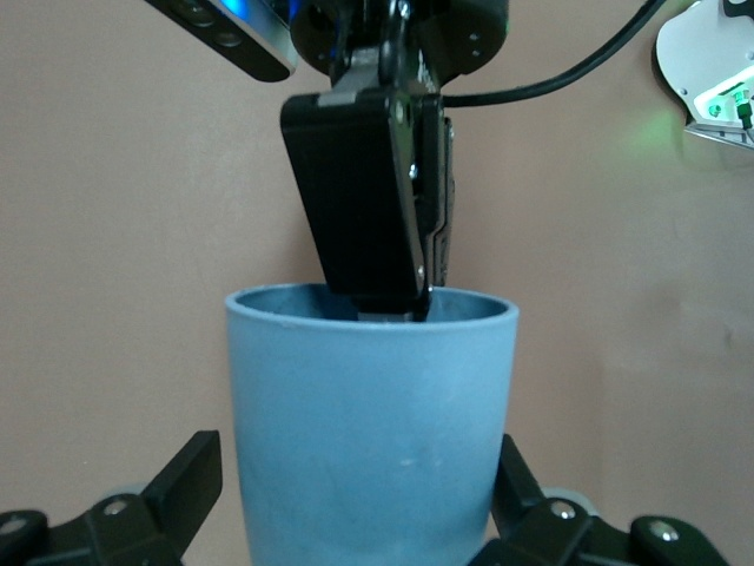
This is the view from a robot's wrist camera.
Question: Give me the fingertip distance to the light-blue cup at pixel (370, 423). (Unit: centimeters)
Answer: ~6.5 cm

